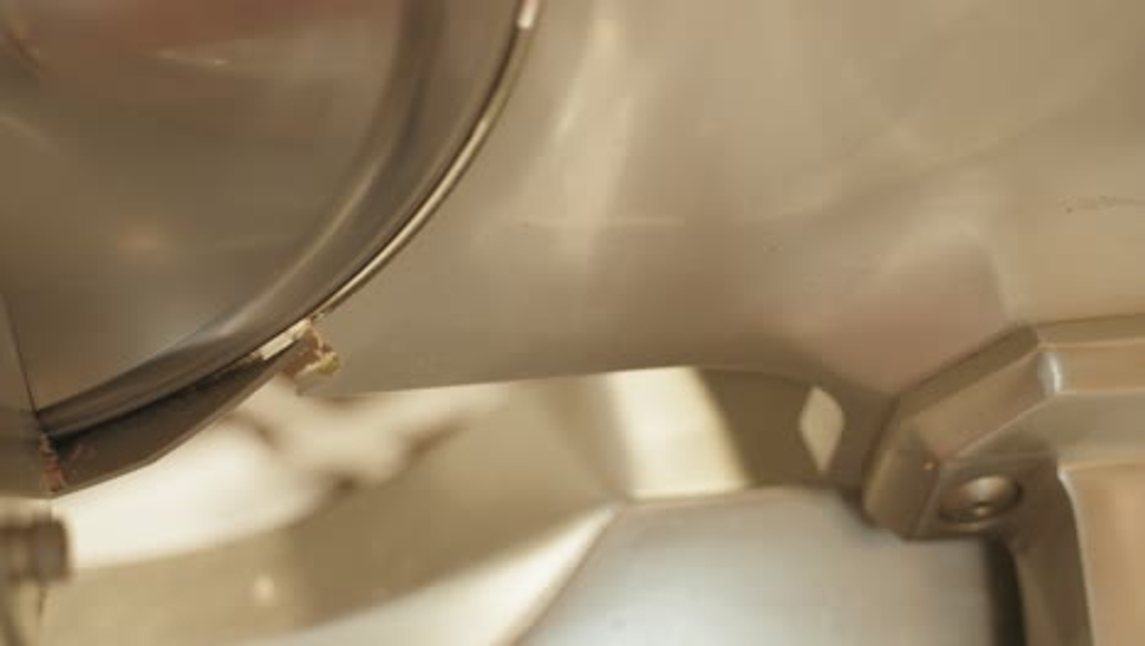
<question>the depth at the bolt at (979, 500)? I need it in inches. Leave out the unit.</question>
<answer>13.3</answer>
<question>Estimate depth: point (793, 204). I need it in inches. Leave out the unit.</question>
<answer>11.9</answer>
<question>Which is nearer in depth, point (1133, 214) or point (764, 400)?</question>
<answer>point (1133, 214)</answer>
